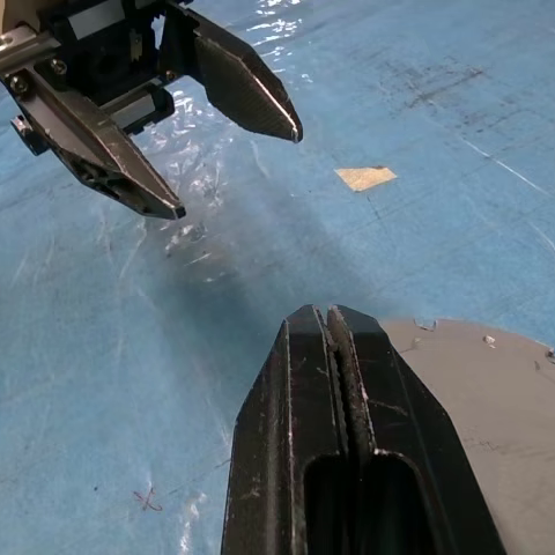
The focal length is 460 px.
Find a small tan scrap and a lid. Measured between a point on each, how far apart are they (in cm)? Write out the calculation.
Small tan scrap: pixel (365, 178), depth ≈ 25.3 cm
Lid: pixel (531, 427), depth ≈ 10.9 cm
Difference in the image plane ≈ 9.2 cm
Depth difference = 25.3 - 10.9 = 14.4 cm
Total distance = √(difference in the image plane² + depth difference²) = √(9.2² + 14.4²) = 17.1 cm
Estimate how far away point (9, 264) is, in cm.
28.5
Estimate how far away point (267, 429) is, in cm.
6.5
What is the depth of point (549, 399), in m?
0.120
